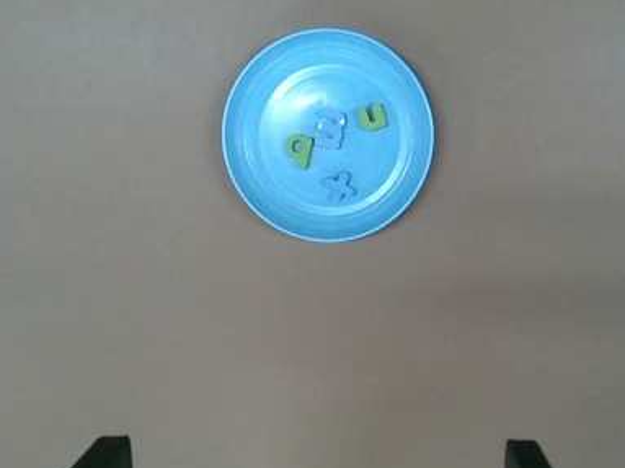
the blue plate observed depth: 61.2 cm
true width of the blue plate: 19.9 cm
point-to-point distance the small green letter near (299, 144)–the blue plate near (328, 132): 3.0 cm
sensor-to-small green letter near (299, 144) distance: 61.3 cm
